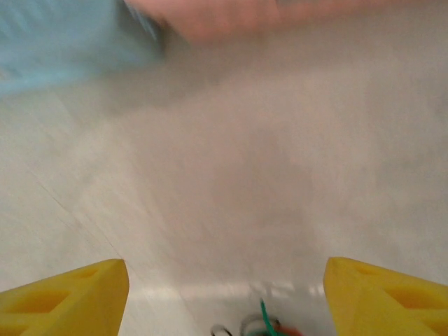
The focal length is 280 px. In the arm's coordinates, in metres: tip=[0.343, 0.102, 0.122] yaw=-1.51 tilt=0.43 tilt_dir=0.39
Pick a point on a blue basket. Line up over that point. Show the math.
Blue basket: pixel (57, 41)
Where the gripper would land: (246, 208)
Offset right in the image ≈ -0.077 m
Offset up in the image ≈ 0.091 m
Image right, in the arm's axes = (cos(yaw), sin(yaw)) = (cos(-1.51), sin(-1.51)) = (0.061, -0.998)
Image up, in the arm's axes = (-sin(yaw), cos(yaw)) = (0.998, 0.061)
Move = offset right · image right + offset up · image up = -0.077 · (0.061, -0.998) + 0.091 · (0.998, 0.061) = (0.086, 0.082) m
Target = tip + move = (0.343, 0.102) + (0.086, 0.082) = (0.429, 0.184) m
Length of the move = √(0.086² + 0.082²) = 0.119 m
Lined up to begin with (within 0.02 m)? 0.119 ≥ 0.02, so no
